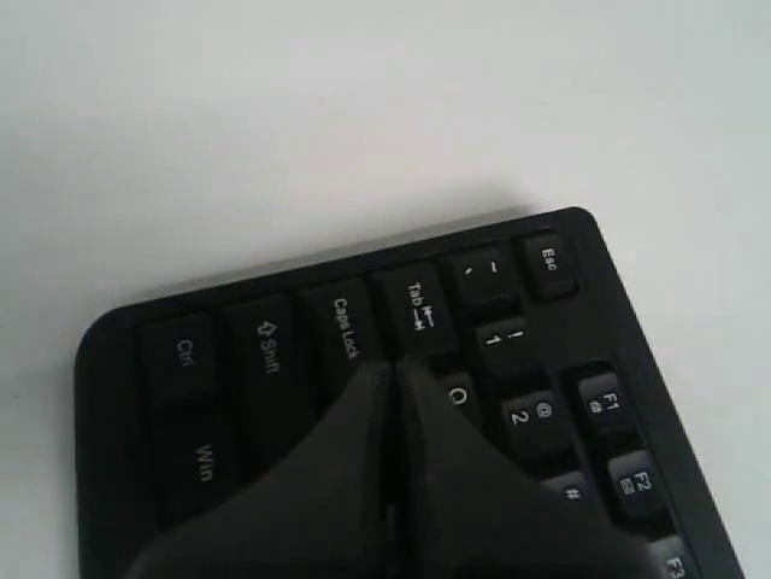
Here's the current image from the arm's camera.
Q: how far in front of the tool tip is the keyboard at 301,337, along the approach
Measure in cm. Just the number.
A: 2.7
Q: Is the arm lined up on the keyboard at 301,337, give or take 3.3 cm? True or false?
A: true
